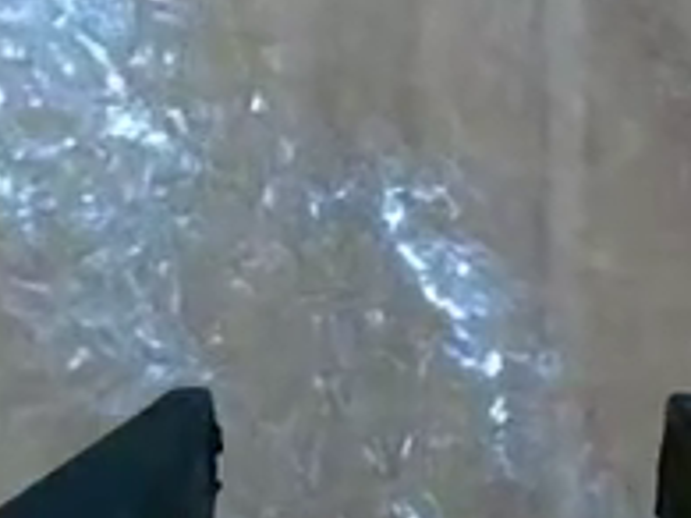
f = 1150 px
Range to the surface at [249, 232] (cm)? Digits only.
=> 16.1
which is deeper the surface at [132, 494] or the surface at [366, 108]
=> surface at [366, 108]
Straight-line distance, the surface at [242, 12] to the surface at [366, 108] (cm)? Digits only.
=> 2.3
